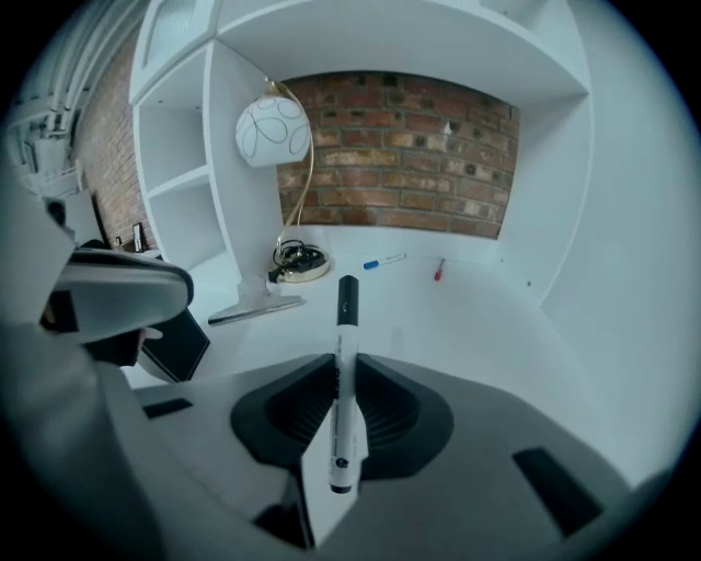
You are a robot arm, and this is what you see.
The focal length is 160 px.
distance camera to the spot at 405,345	9 in
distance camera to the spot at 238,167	10 in
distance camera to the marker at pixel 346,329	5 in
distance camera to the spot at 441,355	8 in
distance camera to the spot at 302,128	8 in
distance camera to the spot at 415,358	8 in
